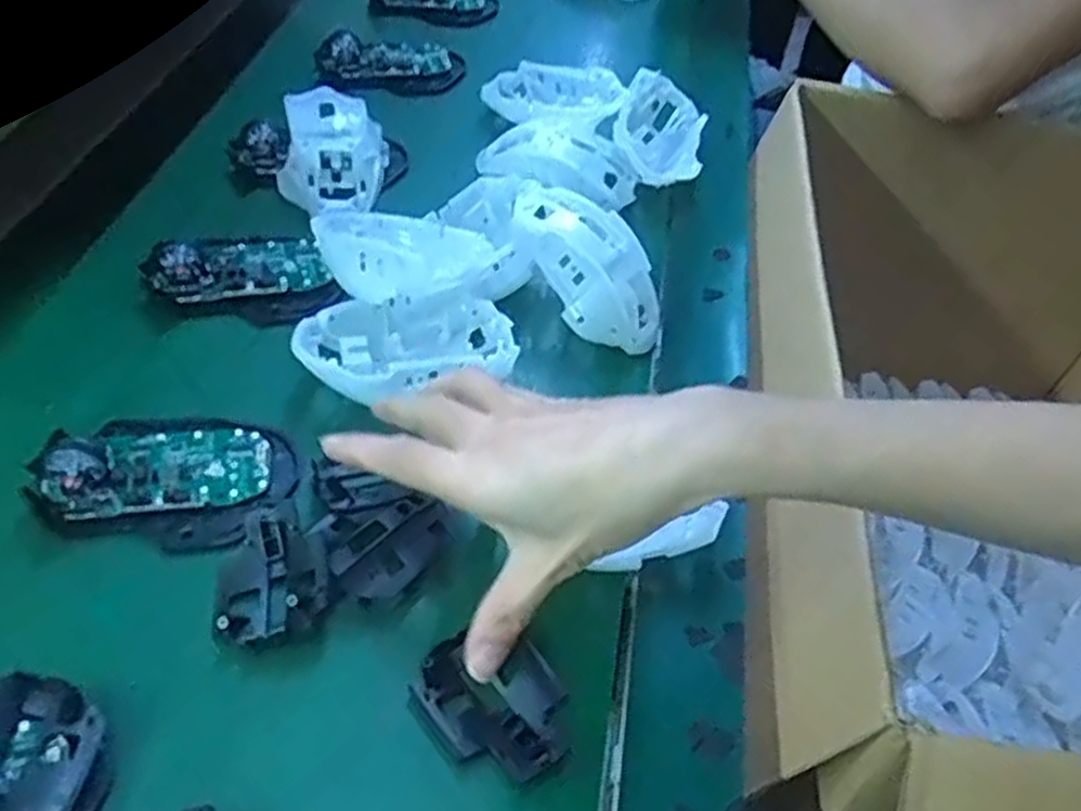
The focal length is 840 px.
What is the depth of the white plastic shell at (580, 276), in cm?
49.7
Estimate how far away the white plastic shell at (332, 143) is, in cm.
55.7
